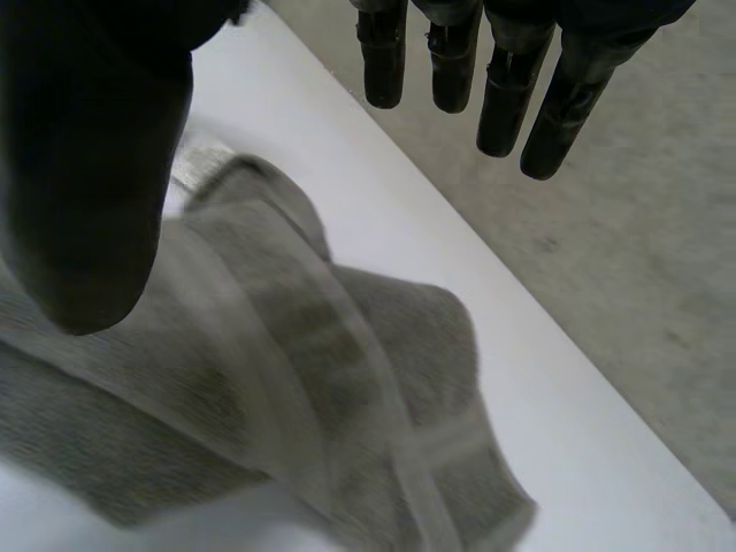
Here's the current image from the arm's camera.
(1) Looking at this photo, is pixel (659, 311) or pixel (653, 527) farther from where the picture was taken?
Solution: Pixel (659, 311), I'd say.
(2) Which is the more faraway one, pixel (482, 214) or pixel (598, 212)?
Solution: Pixel (482, 214) is further away.
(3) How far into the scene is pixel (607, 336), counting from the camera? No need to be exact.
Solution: About 649 mm.
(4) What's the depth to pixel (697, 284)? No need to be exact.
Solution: I'd estimate 579 mm.
